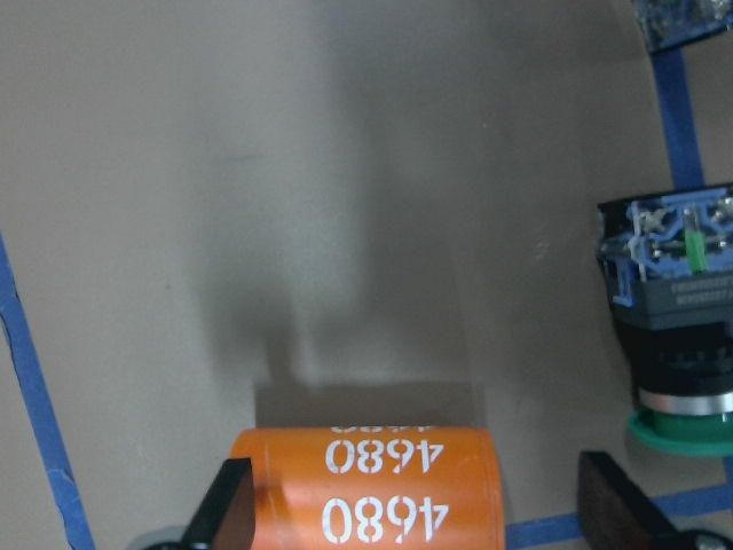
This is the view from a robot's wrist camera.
Input: Which is the more faraway one, the spot at pixel (33, 493) or the labelled orange cylinder at (368, 488)?
Output: The spot at pixel (33, 493)
Input: If I'm looking through this camera, how far away is the green button at (680, 331)?
Output: 0.156 meters
Input: From this vantage point, how far off is the spot at pixel (249, 238)?
Output: 0.185 meters
Input: What distance separates the spot at pixel (249, 238) from the green button at (680, 331)?
Output: 0.140 meters
